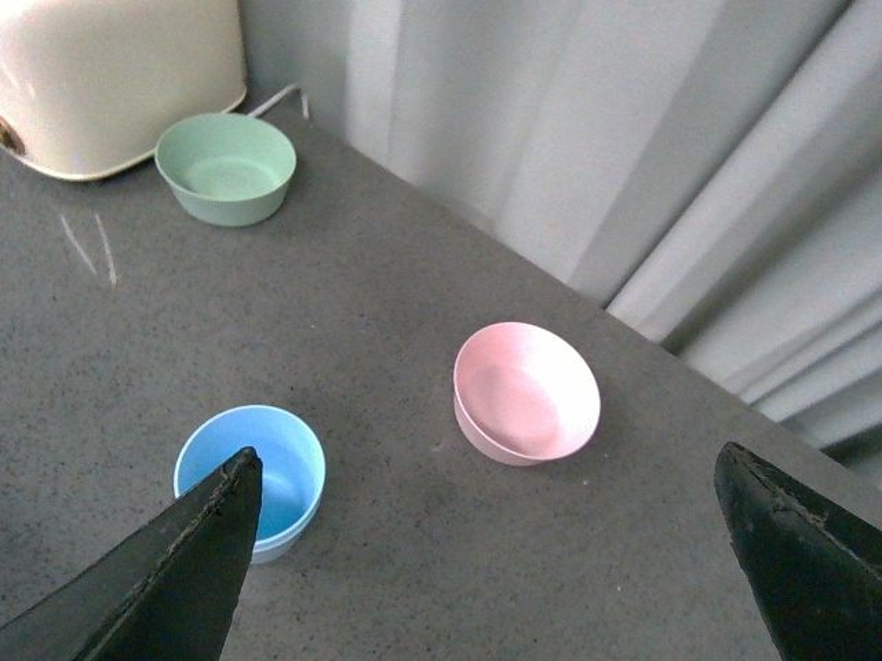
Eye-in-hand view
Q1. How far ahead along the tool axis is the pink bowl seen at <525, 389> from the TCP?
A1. About 319 mm along the axis.

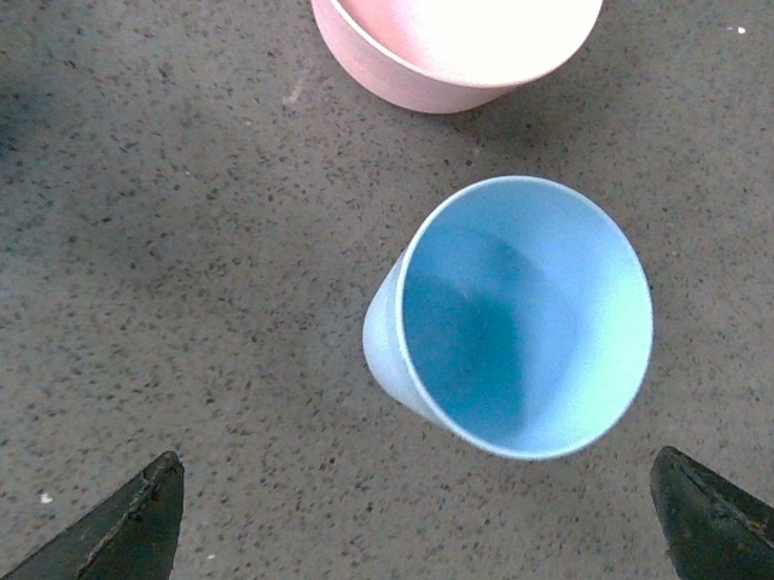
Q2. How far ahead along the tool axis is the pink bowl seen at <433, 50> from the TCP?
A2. About 197 mm along the axis.

